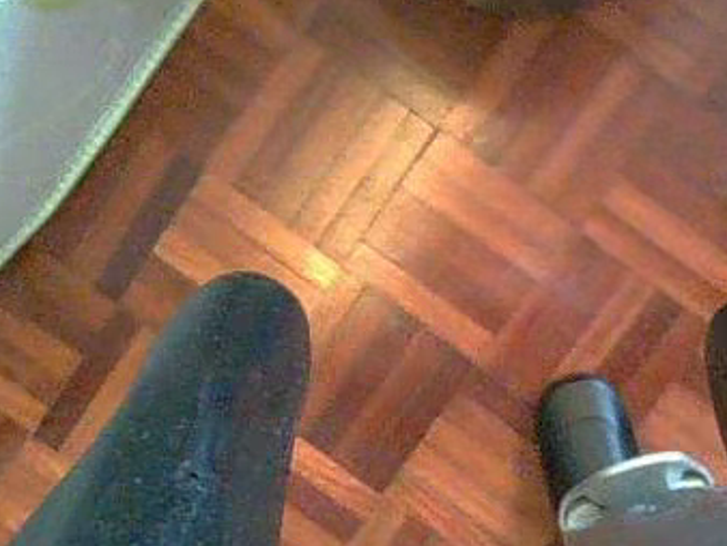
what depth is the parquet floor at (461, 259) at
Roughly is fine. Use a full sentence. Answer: The z-distance from the camera to the parquet floor at (461, 259) is 64 centimeters.
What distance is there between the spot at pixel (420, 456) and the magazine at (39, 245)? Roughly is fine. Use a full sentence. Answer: I can't find the magazine in this picture.
